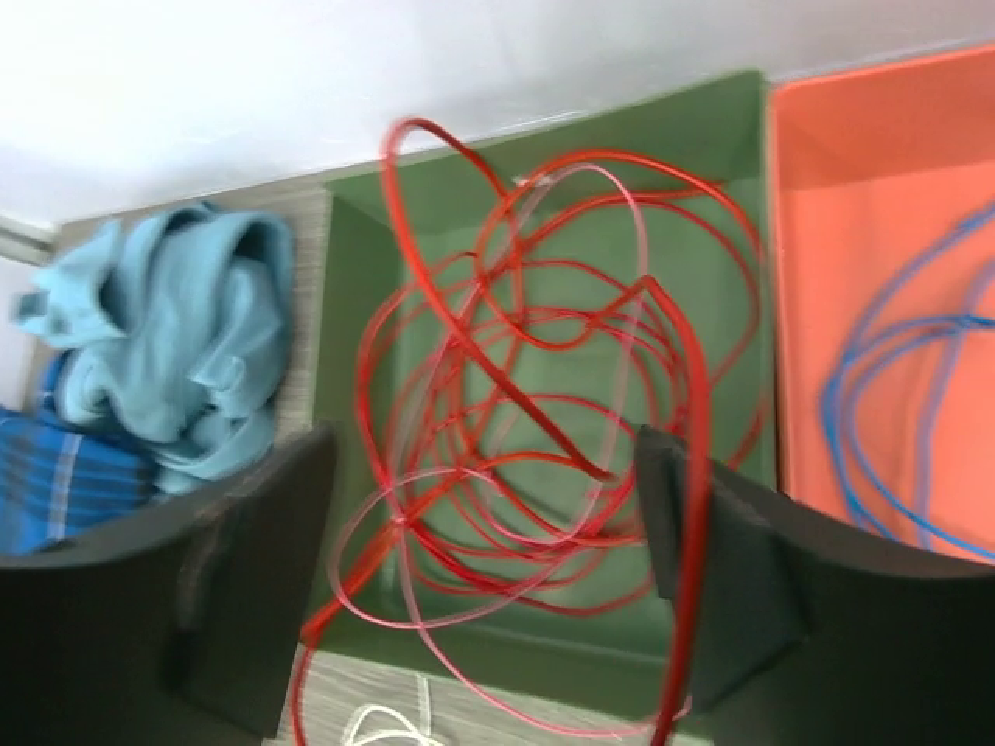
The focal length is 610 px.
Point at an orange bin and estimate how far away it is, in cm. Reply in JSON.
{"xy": [882, 151], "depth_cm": 20.3}
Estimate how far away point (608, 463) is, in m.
0.25
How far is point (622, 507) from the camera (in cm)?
24.4
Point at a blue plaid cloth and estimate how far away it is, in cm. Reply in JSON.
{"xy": [67, 481], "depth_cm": 32.4}
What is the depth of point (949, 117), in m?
0.18
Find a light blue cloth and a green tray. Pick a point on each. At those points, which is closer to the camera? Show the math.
Light blue cloth: pixel (171, 310), depth ≈ 31.8 cm
Green tray: pixel (602, 661), depth ≈ 22.9 cm
Compare the depths: 22.9 < 31.8
Closer to the camera: green tray
